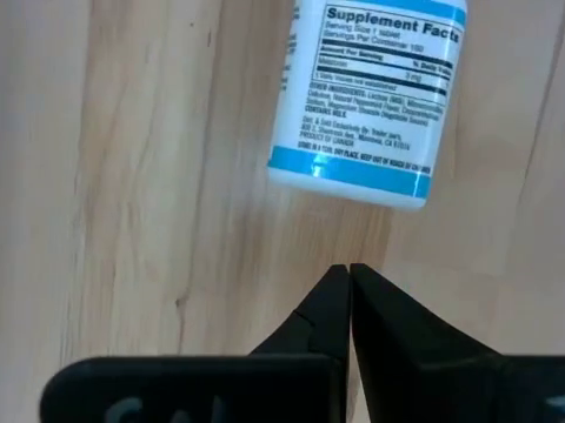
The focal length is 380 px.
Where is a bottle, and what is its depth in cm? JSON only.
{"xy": [374, 47], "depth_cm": 10.1}
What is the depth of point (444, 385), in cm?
4.6
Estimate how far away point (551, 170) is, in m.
0.136
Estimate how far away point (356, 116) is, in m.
0.104
